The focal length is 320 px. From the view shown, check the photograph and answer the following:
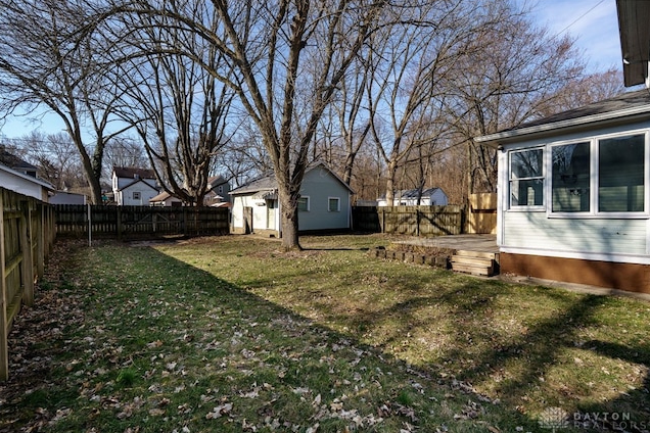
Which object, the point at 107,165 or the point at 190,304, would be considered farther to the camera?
the point at 107,165

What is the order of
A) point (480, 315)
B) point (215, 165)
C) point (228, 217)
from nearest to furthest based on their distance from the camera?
point (480, 315) → point (228, 217) → point (215, 165)

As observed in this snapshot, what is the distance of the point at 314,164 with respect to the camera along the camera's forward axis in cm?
1833

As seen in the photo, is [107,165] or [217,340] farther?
[107,165]

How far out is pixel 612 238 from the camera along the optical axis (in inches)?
238

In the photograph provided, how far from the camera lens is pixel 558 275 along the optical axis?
22.1 feet

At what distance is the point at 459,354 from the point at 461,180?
1479 inches

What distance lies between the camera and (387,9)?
9117 mm

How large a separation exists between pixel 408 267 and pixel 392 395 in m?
5.88

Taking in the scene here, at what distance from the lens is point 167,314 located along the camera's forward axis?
198 inches

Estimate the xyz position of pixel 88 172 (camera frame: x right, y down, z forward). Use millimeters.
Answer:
(-14282, -2683, 19455)

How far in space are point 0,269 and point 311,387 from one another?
3008mm

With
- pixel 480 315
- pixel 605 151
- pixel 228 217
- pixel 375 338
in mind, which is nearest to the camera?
pixel 375 338

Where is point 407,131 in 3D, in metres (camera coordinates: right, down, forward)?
(5.65, -5.86, 22.12)

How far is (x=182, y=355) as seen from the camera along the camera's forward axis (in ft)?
11.9

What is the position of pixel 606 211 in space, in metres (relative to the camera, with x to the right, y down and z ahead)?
(5.35, -0.09, 6.12)

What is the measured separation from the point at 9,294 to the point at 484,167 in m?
24.3

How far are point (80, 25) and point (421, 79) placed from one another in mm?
16803

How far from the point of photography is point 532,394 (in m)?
2.98

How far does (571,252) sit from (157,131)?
67.7 feet

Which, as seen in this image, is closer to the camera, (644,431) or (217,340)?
(644,431)

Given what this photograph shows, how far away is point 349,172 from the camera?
25453 millimetres

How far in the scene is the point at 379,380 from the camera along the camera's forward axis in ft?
10.4
